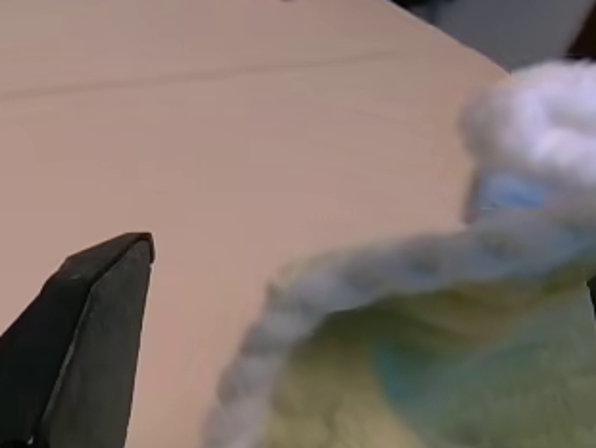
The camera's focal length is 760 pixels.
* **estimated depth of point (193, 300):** 331 millimetres
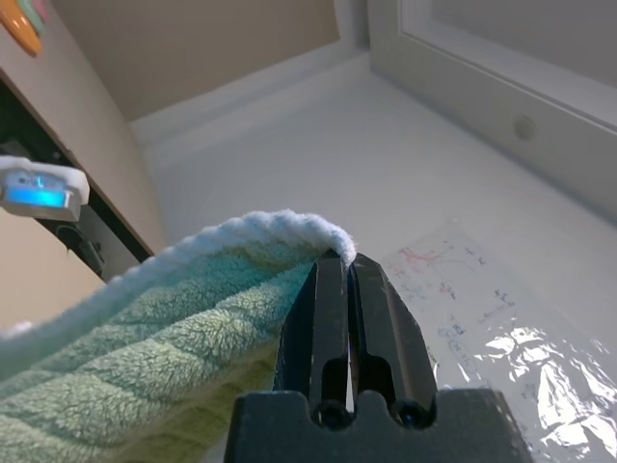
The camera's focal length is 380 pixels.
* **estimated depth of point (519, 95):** 1762 millimetres
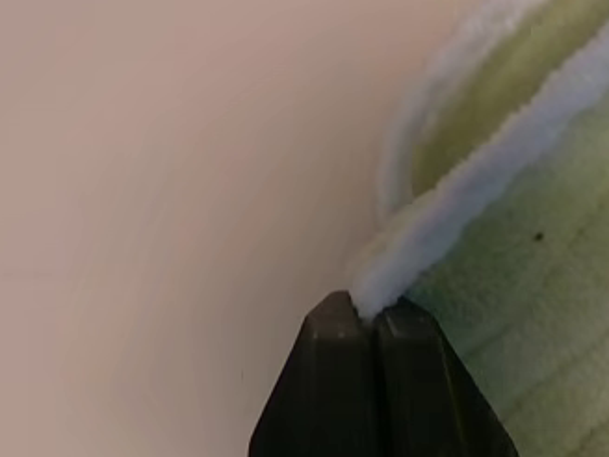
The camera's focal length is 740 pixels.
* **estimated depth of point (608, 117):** 144 millimetres
